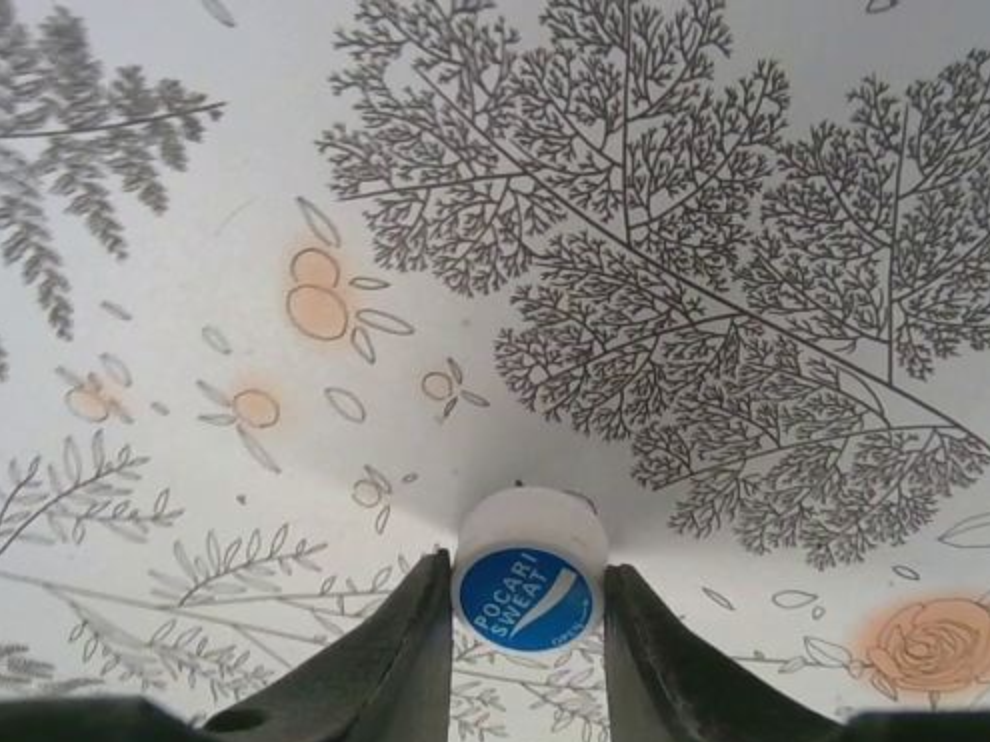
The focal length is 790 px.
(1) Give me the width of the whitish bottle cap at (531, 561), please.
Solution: Close to 2.6 centimeters.
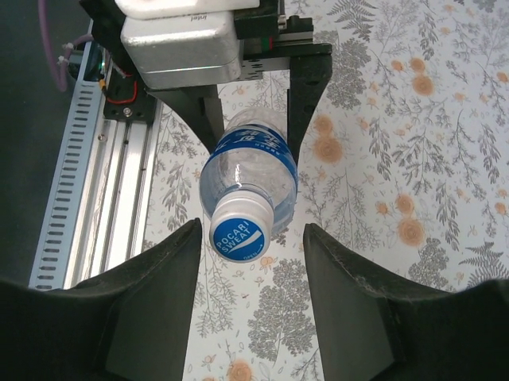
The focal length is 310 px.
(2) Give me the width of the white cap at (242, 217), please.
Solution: Close to 2.9 centimeters.
